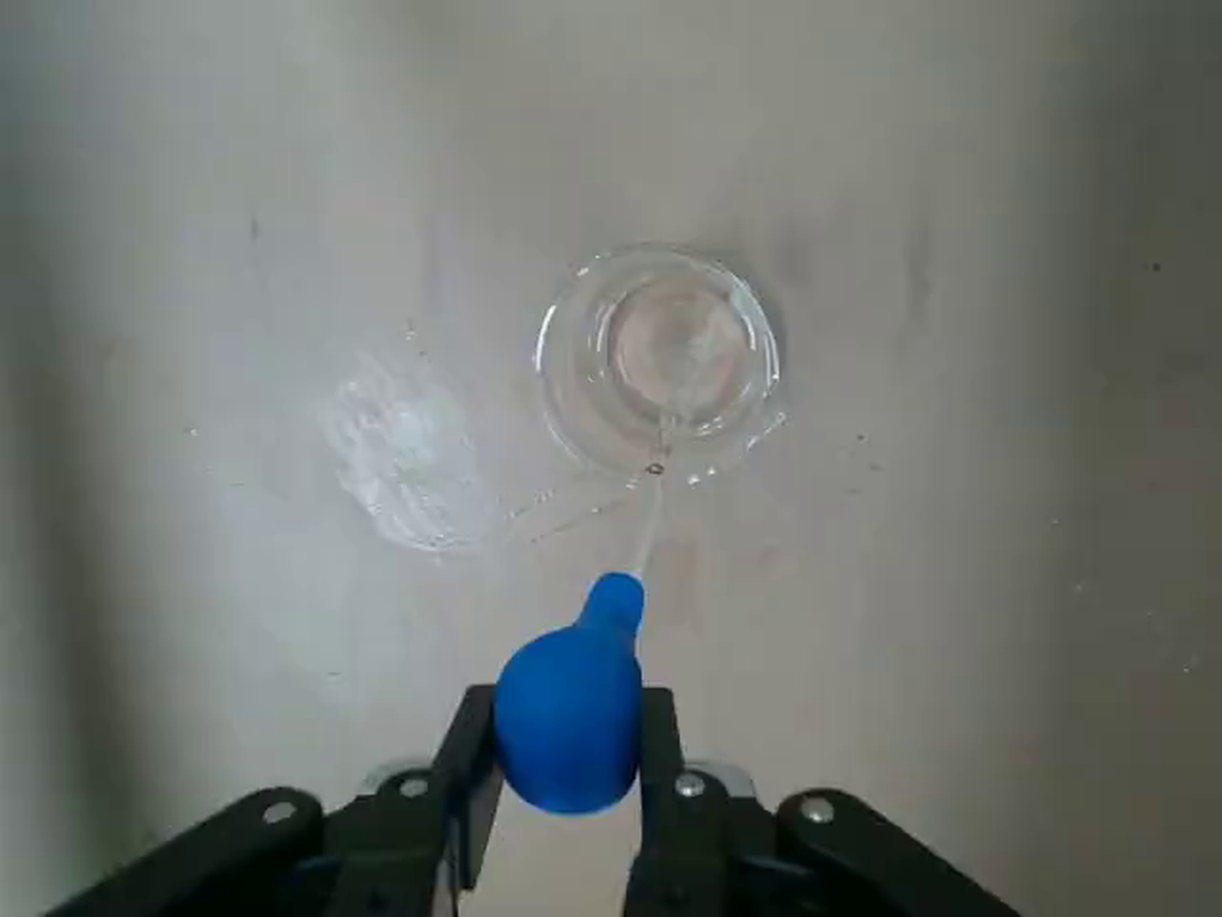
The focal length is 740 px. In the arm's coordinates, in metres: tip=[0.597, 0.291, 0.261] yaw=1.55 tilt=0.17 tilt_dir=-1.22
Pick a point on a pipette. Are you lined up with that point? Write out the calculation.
Pipette: pixel (569, 723)
Where the gripper would land: (573, 720)
Gap right in the image ≈ 0.004 m
Gap up in the image ≈ 0.011 m
Image right, in the arm's axes = (cos(yaw), sin(yaw)) = (cos(1.55), sin(1.55)) = (0.021, 1.000)
Image up, in the arm's axes = (-sin(yaw), cos(yaw)) = (-1.000, 0.021)
Move = gap right · image right + gap up · image up = 0.004 · (0.021, 1.000) + 0.011 · (-1.000, 0.021) = (-0.011, 0.004) m
New position = tip + move = (0.597, 0.291) + (-0.011, 0.004) = (0.586, 0.295) m
Distance to move = √((-0.011)² + 0.004²) = 0.012 m
Lined up (within 0.02 m)? 0.012 < 0.02, so yes
